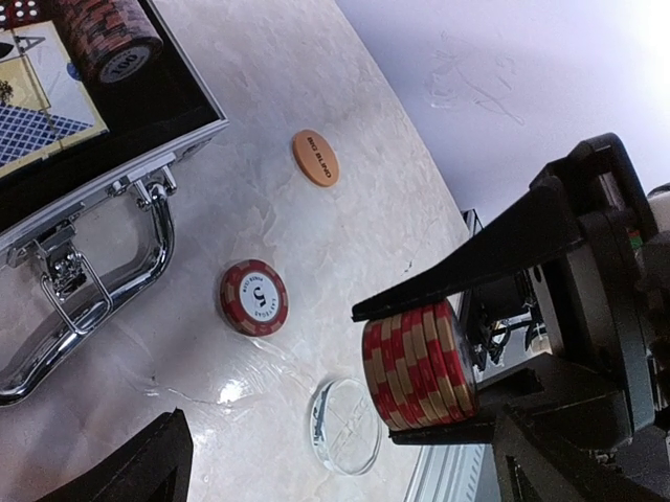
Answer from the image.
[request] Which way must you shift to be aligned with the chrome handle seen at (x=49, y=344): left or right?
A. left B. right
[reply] A
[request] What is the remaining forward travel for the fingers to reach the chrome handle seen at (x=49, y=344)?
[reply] 1.2 cm.
